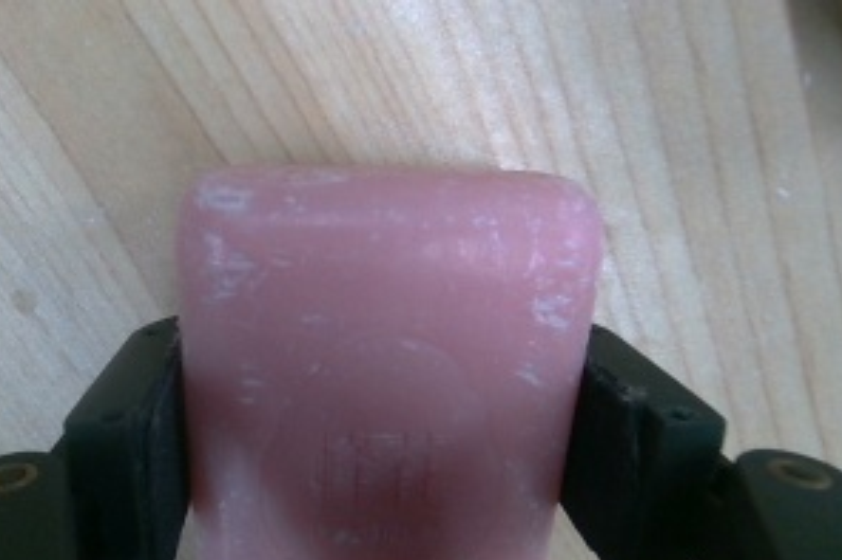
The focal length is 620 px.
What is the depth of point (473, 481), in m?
0.074
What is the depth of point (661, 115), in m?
0.096
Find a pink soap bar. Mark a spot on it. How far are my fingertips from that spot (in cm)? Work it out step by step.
Where the fingertips would meet: at (380, 376), depth: about 11.2 cm
Pink soap bar: at (388, 285), depth: about 6.5 cm
Forward = object depth - fingertip depth = 6.5 - 11.2 = -4.7 cm
Right of the fingertips: about -0.3 cm
Down from the fingertips: about -1.2 cm
Straight-line distance = sqrt(forward^2 + right^2 + down^2) = sqrt((-4.7)^2 + (-0.3)^2 + (-1.2)^2) = 4.9 cm
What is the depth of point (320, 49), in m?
0.092
